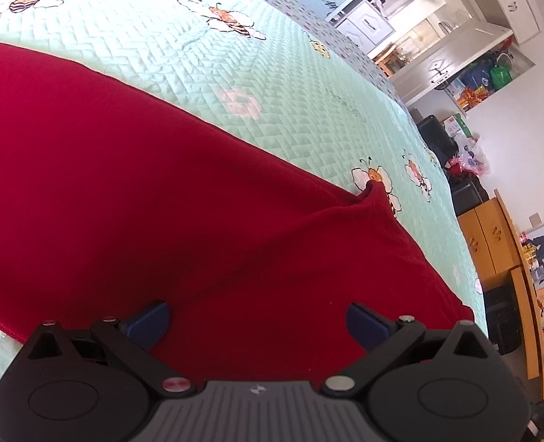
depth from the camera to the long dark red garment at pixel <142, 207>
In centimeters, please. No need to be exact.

14 cm

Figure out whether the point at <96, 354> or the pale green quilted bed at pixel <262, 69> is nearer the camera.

The point at <96, 354>

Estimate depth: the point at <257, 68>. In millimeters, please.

323 mm

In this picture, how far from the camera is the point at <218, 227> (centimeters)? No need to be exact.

16 cm

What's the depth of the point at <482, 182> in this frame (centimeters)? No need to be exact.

158 cm

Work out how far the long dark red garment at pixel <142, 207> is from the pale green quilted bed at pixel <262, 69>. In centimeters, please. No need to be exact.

28 cm

